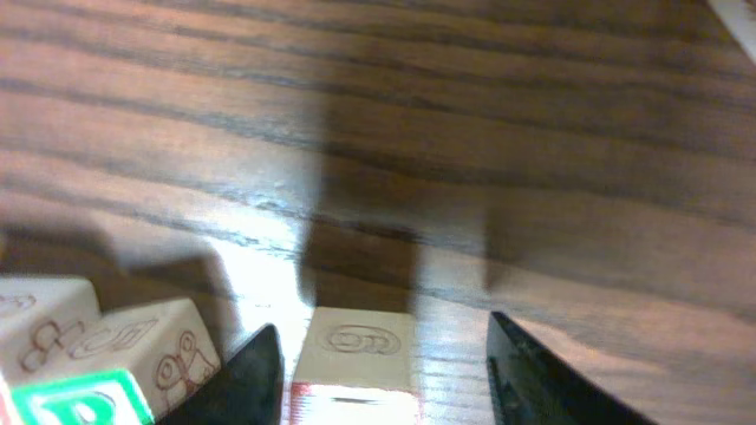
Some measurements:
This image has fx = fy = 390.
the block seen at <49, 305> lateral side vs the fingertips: left
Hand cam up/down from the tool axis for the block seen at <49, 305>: up
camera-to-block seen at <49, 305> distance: 9.3 centimeters
